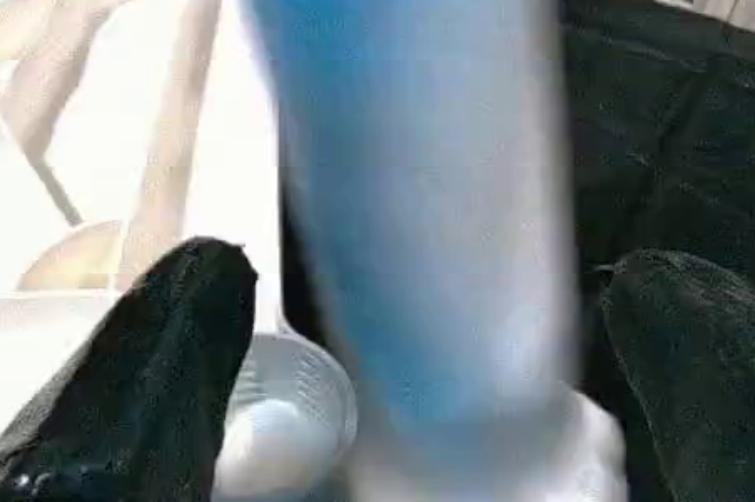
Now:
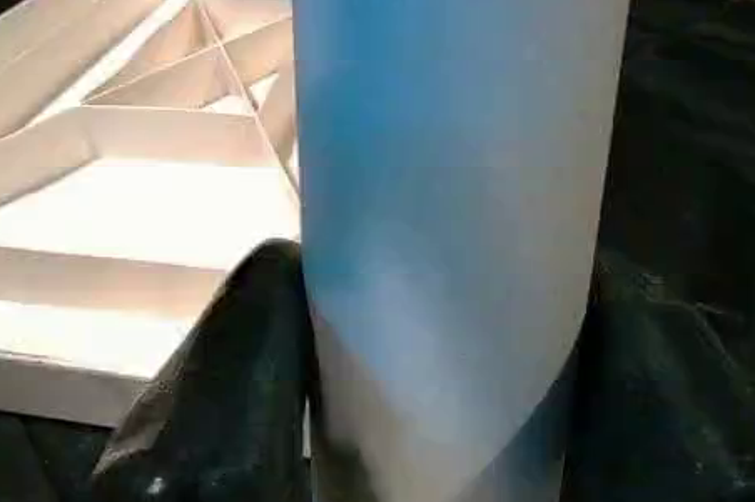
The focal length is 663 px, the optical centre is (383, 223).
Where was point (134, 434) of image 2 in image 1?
on the gripper
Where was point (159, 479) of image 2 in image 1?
on the gripper
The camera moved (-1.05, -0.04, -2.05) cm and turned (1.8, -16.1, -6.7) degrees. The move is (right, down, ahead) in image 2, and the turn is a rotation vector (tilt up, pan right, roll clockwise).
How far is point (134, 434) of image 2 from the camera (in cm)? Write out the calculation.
In image 1: it moves with the camera, so can't triangulate
Depth ~ 6.5 cm
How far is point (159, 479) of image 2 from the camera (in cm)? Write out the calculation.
In image 1: it moves with the camera, so can't triangulate
Depth ~ 5.9 cm
